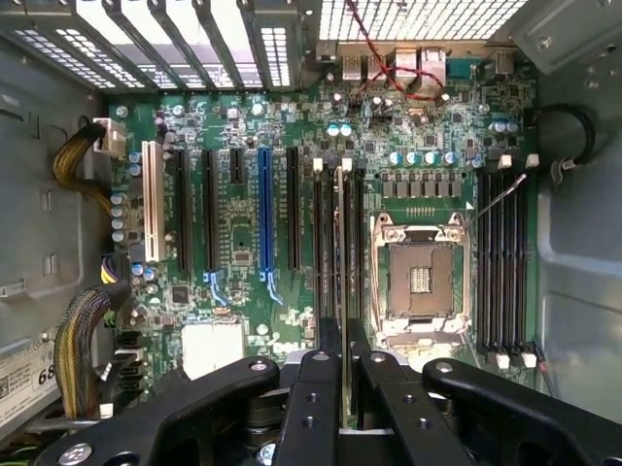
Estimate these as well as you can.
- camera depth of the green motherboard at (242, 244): 29 cm.
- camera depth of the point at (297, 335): 29 cm.
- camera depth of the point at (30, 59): 21 cm.
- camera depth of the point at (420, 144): 29 cm.
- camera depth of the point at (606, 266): 23 cm.
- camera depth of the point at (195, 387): 10 cm.
